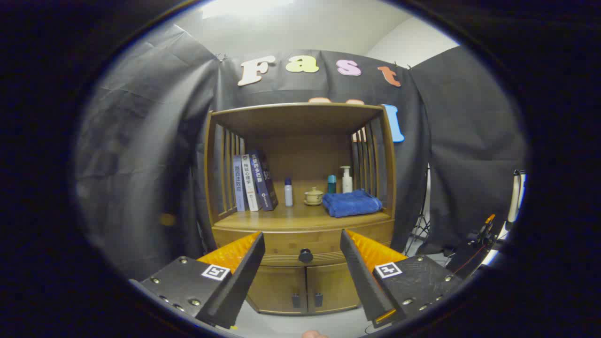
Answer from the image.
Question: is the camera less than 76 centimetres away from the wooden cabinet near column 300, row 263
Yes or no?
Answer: Yes

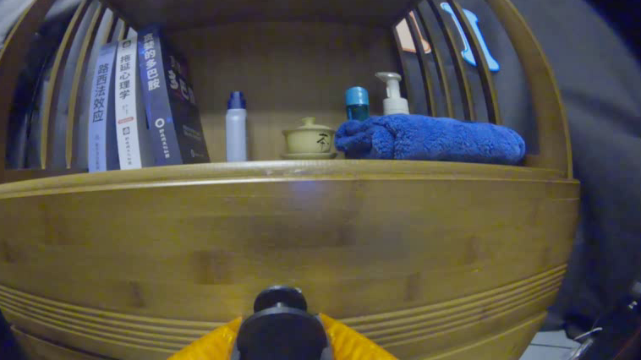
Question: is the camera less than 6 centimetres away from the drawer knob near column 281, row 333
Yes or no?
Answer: No

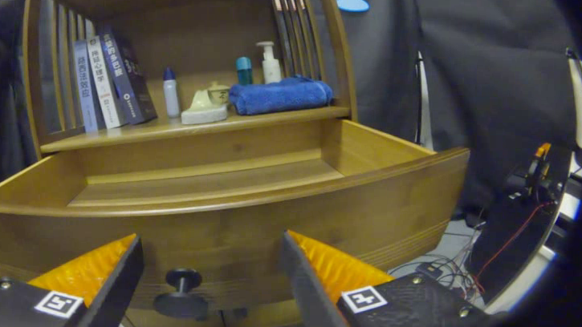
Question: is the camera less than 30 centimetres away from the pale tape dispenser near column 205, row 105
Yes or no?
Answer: No

